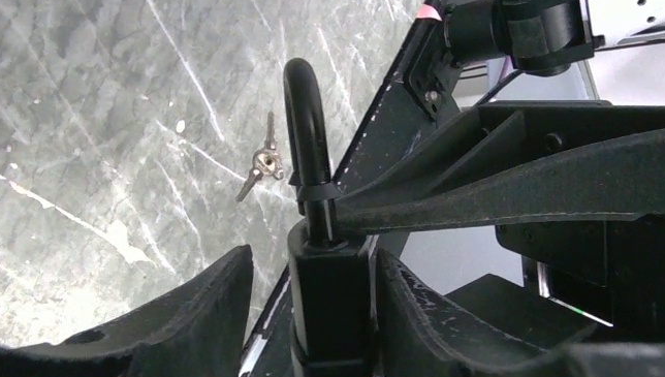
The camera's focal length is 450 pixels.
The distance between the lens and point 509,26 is 42.7 cm.
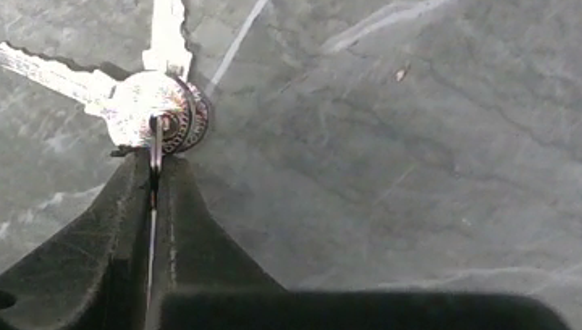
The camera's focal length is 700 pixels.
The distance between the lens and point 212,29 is 14.0 cm.
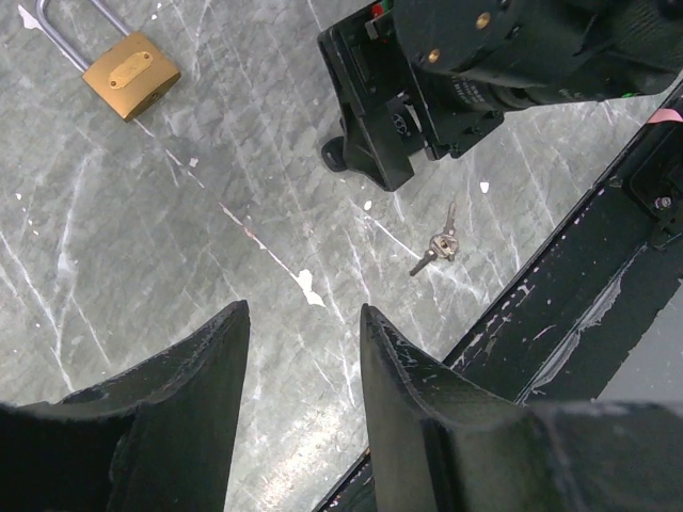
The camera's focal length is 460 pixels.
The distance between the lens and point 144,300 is 33.8 cm.
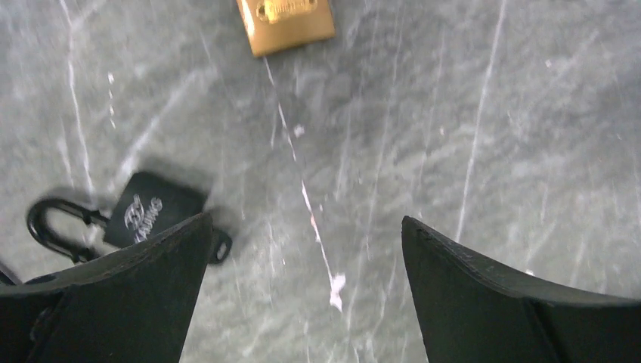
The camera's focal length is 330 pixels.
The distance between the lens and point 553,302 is 5.3 cm.
